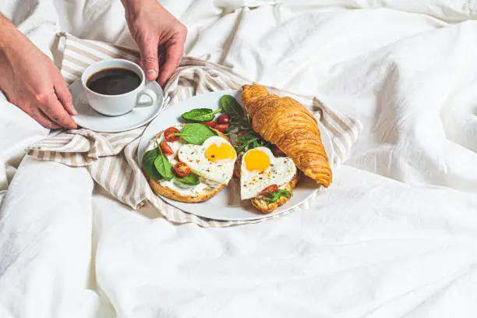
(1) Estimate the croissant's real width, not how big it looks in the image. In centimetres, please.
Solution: It's about 6.7 cm across.
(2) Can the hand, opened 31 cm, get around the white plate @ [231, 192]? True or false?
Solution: true
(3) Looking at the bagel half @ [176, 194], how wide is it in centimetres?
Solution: It measures about 10.9 cm.
